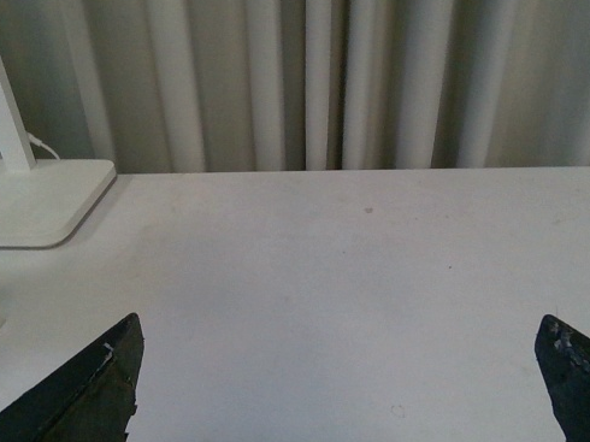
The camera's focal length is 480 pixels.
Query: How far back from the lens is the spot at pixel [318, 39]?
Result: About 52.0cm.
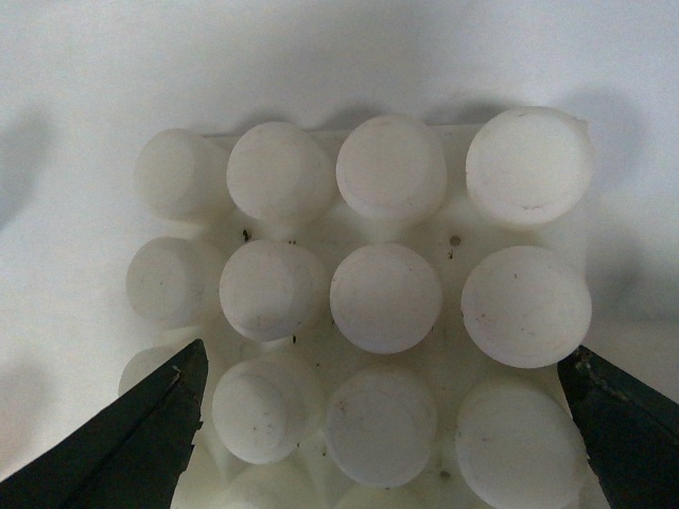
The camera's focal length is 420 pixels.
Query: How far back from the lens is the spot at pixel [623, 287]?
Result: About 9.7cm.
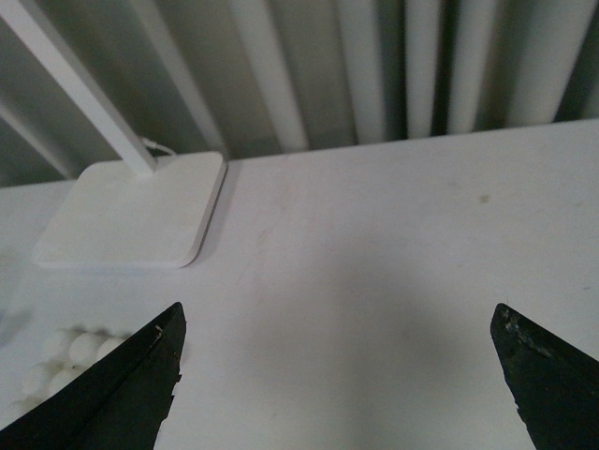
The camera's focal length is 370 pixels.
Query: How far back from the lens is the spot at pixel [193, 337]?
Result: About 34.7cm.
